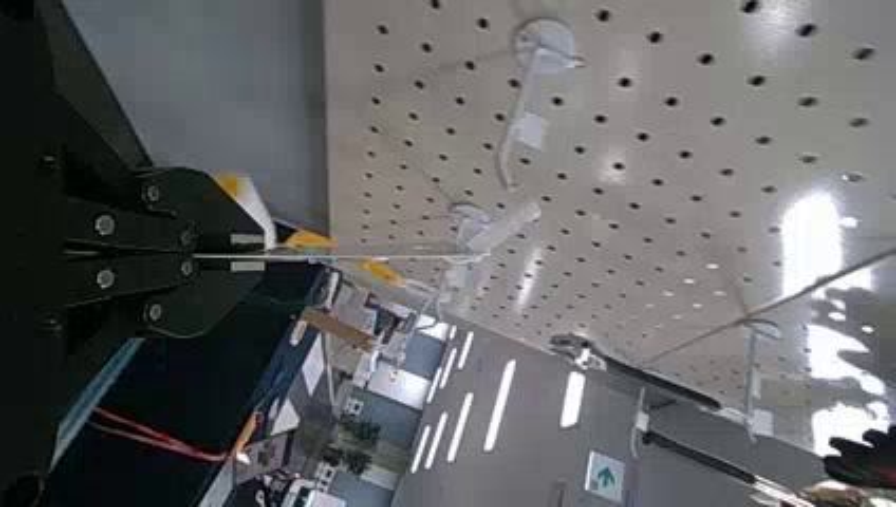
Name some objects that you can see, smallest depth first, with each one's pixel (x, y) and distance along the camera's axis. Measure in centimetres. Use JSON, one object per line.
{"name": "white plastic hook", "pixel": [544, 47], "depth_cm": 25.4}
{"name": "white pegboard", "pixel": [706, 163], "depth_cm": 28.5}
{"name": "yellow plastic object", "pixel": [231, 184], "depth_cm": 32.5}
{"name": "white plastic hook", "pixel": [757, 330], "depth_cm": 40.9}

